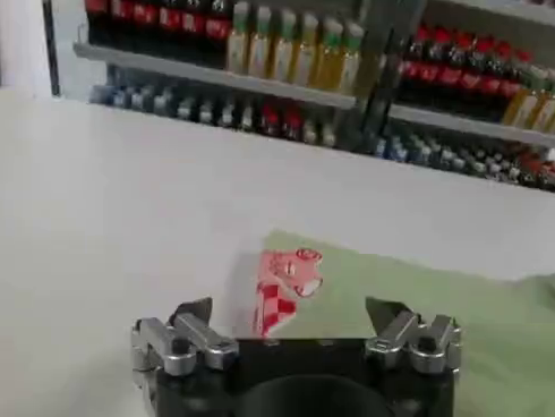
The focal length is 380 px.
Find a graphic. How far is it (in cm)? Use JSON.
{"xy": [282, 291], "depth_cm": 28.2}
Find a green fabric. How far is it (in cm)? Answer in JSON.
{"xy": [496, 328], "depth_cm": 29.2}
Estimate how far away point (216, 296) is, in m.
0.266
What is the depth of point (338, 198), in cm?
43.3
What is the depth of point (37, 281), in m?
0.245
